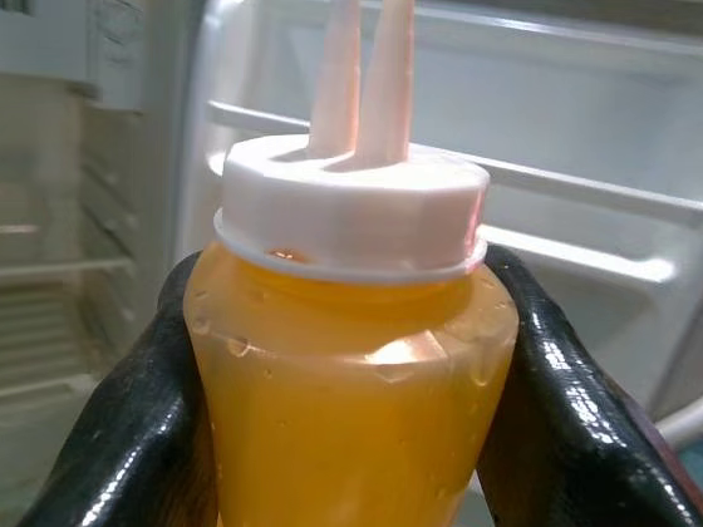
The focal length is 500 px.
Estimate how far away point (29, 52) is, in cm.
47.3
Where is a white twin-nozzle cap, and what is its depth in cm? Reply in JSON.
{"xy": [344, 202], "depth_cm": 5.6}
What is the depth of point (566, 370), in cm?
6.0
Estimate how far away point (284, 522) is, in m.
0.065
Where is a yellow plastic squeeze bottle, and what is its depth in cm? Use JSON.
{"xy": [352, 321], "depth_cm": 5.9}
